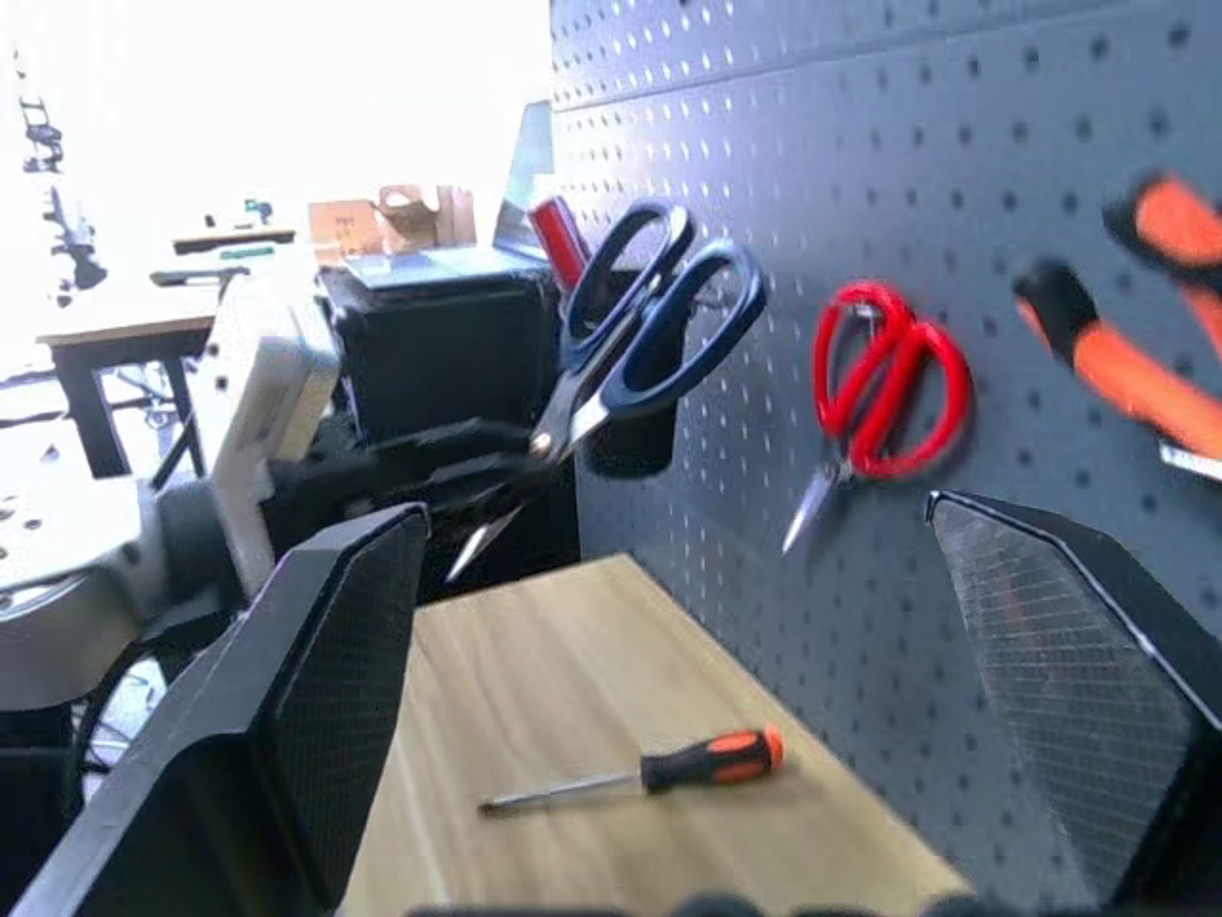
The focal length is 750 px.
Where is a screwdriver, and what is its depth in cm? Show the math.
Location: (753, 753)
Edge pixels: (479, 808), (782, 748)
Span in the image = sqrt((782 - 479)^2 + (808 - 748)^2) = 309 px
Physical span: about 18.2 cm
Distance from the camera = focal length * physical span / span in the image = 750 * 18.2 / 309 = 44.2 cm
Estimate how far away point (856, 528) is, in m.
0.416
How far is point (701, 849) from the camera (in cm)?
39.3
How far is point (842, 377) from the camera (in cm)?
39.0
